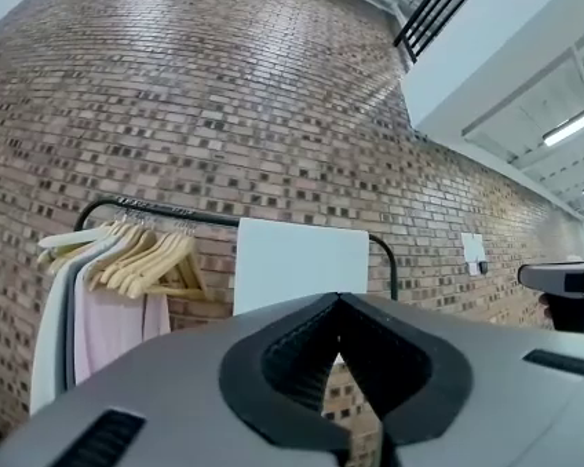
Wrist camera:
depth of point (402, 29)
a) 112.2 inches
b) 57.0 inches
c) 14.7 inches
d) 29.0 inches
b)

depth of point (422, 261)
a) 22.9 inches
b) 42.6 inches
b)

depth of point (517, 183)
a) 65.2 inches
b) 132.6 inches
a)

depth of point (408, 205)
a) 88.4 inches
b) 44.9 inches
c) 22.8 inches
b)

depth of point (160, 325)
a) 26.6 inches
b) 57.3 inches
a)

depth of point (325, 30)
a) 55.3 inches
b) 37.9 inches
a)

